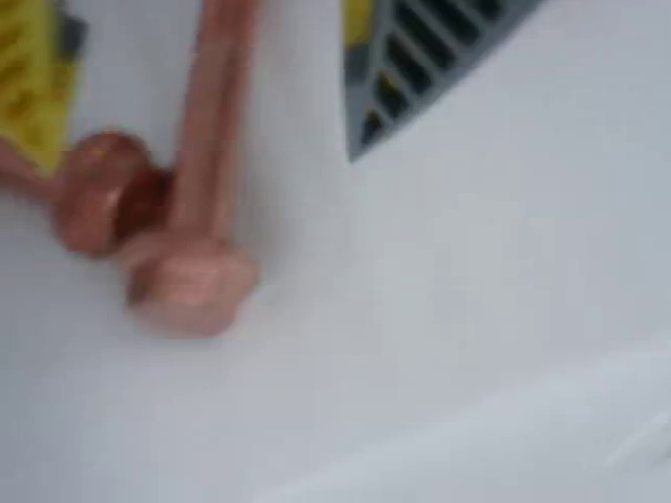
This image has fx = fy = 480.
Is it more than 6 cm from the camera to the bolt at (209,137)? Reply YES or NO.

YES.

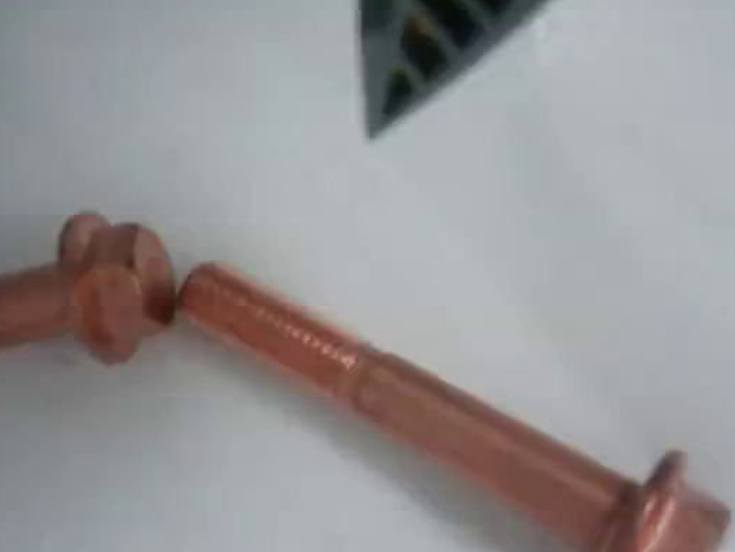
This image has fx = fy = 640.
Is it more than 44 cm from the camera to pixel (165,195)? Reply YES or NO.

NO.

